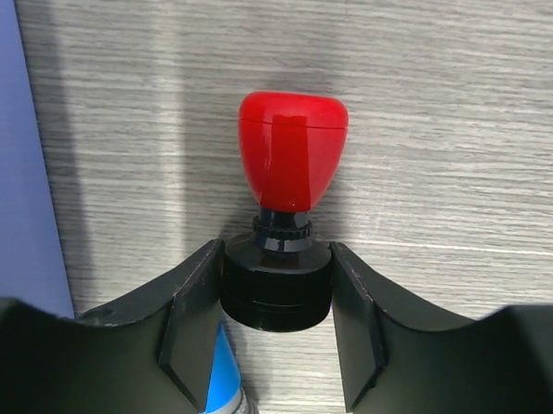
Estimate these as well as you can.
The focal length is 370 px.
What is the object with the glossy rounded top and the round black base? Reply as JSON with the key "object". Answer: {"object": "a stamp with a red handle"}
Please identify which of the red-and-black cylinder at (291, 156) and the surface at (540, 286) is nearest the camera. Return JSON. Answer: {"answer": "red-and-black cylinder at (291, 156)"}
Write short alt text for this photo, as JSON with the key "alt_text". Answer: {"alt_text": "A black two-fingered gripper above a grey wood-grain surface, with a red and black handled object between its fingers"}
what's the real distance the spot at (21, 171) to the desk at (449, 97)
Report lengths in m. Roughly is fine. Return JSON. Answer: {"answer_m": 0.16}
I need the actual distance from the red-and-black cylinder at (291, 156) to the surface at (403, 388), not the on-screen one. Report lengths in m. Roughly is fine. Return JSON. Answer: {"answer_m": 0.07}
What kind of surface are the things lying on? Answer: A grey wood-grain surface
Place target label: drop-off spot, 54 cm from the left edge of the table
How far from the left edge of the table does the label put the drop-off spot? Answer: The label puts the drop-off spot 54 cm from the left edge of the table.
